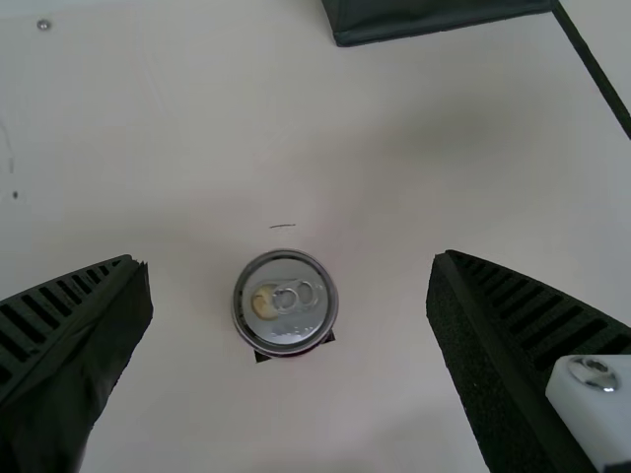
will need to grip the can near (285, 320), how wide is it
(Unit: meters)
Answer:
about 0.094 m
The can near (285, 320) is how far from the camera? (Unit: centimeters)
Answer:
about 33.6 cm
